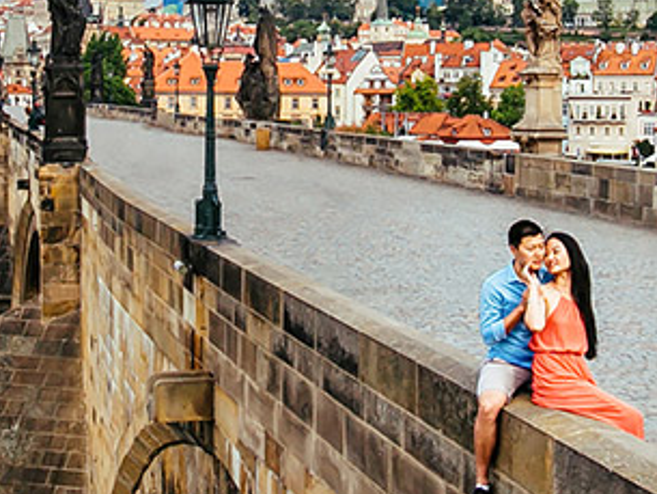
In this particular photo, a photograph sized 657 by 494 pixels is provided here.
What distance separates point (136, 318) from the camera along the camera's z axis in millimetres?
10576

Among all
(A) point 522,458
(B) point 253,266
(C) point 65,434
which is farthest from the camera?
(C) point 65,434

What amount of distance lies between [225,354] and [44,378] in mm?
8685

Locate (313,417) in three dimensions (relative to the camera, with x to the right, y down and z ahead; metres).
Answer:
(-0.06, 0.68, 5.86)

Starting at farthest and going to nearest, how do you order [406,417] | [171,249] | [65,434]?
1. [65,434]
2. [171,249]
3. [406,417]

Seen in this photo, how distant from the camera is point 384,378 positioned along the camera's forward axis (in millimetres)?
5033

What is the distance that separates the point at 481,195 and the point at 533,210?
6.88ft

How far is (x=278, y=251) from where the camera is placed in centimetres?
1113

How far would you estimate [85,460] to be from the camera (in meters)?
14.6

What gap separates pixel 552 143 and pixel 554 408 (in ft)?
48.7

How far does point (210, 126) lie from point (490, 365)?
621 centimetres

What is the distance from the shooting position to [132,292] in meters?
10.8

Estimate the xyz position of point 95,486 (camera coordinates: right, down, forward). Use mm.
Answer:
(-2100, 2161, 13349)

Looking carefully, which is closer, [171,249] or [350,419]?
[350,419]

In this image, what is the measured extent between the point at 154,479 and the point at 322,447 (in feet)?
14.2

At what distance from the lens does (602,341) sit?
7.57 meters

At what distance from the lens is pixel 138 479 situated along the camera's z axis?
10408mm

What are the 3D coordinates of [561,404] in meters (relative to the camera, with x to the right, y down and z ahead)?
(0.67, 0.45, 4.17)

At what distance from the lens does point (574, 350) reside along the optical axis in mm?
4283

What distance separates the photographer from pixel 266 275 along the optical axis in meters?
6.71

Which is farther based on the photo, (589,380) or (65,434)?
(65,434)

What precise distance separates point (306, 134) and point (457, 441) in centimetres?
2355
